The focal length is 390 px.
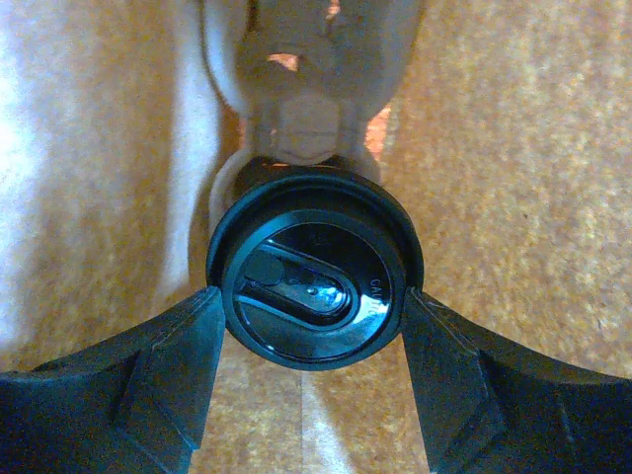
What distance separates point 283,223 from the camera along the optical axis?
0.444ft

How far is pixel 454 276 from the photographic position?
190mm

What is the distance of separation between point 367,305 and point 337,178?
0.048 metres

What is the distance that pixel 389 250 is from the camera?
138mm

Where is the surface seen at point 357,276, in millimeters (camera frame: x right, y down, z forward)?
(16, 15, 141)

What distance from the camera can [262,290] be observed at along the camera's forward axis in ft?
0.470

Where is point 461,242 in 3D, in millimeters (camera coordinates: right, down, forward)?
(72, 3, 188)

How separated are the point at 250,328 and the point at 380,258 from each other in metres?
0.055

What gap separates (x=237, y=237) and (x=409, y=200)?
0.084 m

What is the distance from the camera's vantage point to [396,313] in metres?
0.143

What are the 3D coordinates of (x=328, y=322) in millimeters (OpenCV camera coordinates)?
(5, 32, 142)

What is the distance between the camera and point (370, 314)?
0.467ft

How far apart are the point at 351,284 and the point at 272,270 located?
29 mm

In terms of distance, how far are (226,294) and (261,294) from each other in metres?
0.013

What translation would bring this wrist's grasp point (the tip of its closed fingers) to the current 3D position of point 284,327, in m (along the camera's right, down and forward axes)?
(-0.005, 0.006, -0.046)

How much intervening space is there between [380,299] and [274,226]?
4.7 cm

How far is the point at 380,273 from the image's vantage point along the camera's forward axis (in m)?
0.140

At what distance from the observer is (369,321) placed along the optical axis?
0.469ft

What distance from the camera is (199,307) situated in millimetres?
124
